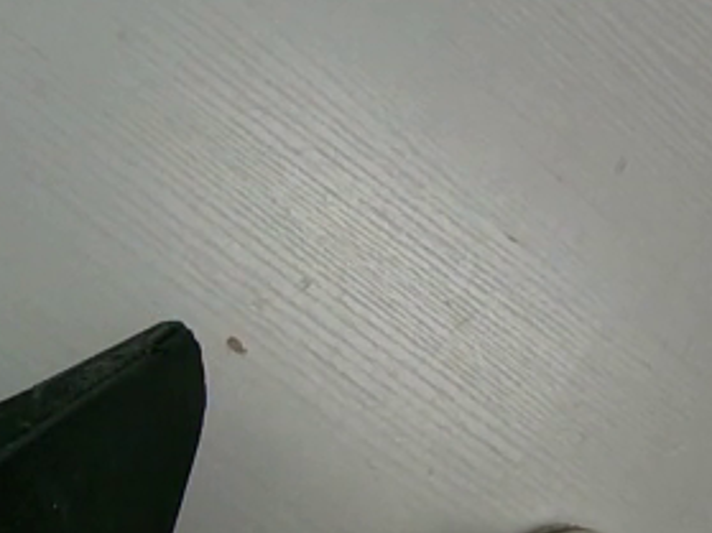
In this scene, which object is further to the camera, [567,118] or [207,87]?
[567,118]

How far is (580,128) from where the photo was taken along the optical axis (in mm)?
359

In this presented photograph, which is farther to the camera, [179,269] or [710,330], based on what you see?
[710,330]

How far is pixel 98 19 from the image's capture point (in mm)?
332

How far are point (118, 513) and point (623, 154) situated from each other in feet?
0.913

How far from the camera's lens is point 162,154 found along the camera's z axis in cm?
33.2

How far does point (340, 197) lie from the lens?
34.1 centimetres

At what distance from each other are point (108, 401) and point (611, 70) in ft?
0.941

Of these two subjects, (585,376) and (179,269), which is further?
(585,376)

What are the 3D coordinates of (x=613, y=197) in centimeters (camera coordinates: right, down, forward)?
(9.5, -2.5, 36.0)

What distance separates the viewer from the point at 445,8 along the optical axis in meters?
0.353

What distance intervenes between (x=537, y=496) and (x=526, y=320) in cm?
6.1

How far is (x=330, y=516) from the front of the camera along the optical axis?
0.333m

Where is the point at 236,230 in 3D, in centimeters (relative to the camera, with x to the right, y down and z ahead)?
(-3.8, -1.2, 33.4)

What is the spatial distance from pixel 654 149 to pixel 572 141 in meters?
0.033

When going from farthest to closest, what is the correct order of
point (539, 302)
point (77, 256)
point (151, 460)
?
1. point (539, 302)
2. point (77, 256)
3. point (151, 460)

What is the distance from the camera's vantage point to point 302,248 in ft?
1.108

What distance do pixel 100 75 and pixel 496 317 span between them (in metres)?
0.152

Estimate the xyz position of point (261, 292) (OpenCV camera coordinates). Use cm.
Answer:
(-3.0, 0.8, 33.4)

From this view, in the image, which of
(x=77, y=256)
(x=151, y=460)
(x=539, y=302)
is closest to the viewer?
(x=151, y=460)

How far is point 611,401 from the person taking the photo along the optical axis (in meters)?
0.354

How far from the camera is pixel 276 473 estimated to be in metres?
0.331
